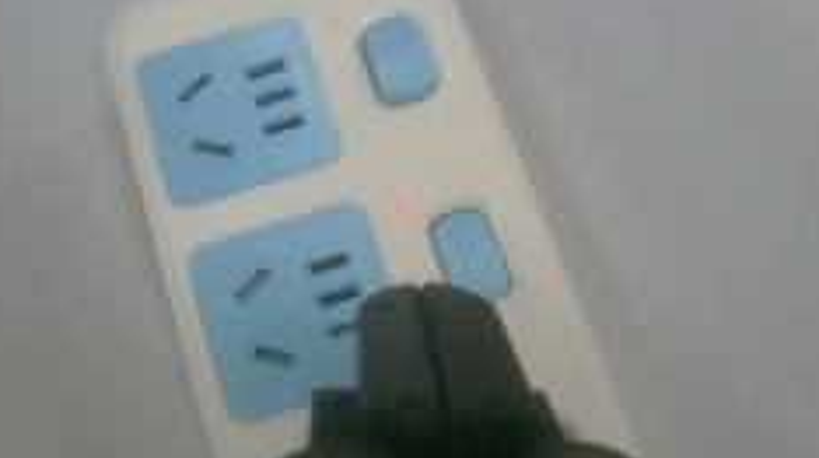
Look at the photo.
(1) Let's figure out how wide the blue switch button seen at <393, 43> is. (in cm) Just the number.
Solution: 1.3
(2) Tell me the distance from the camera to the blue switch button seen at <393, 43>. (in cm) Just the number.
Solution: 15.2
